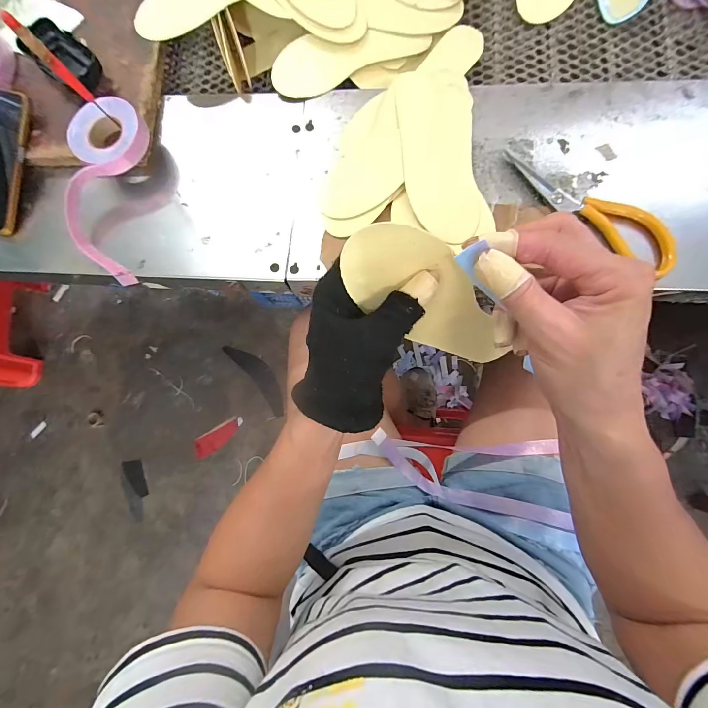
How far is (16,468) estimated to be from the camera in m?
1.101

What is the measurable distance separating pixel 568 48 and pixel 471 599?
586mm

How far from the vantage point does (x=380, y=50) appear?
39.7cm

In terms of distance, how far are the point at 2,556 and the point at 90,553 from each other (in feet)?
0.951

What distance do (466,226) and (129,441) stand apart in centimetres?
119.5

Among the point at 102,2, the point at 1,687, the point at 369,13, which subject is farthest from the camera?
the point at 1,687

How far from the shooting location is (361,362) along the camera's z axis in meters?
0.202

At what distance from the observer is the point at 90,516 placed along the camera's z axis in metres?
1.057

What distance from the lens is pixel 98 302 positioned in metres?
1.162

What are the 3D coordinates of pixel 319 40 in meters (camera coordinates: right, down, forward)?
(-0.039, -0.358, 0.383)

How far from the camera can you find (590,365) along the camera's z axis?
164mm

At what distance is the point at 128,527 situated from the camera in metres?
1.034

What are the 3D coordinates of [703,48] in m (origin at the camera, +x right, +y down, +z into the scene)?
(0.398, -0.348, 0.381)

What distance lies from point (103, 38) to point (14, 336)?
3.631 ft

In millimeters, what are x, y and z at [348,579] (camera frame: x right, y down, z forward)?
(-5, 209, 311)

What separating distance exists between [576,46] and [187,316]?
1.127 m

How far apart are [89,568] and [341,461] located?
1.188 m

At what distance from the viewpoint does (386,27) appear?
0.396 m

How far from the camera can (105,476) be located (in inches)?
42.27

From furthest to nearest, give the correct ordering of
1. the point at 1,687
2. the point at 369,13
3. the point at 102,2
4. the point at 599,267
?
the point at 1,687, the point at 102,2, the point at 369,13, the point at 599,267

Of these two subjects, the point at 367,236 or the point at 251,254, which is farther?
the point at 251,254

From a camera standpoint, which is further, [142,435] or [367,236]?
[142,435]

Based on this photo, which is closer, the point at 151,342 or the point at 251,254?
the point at 251,254
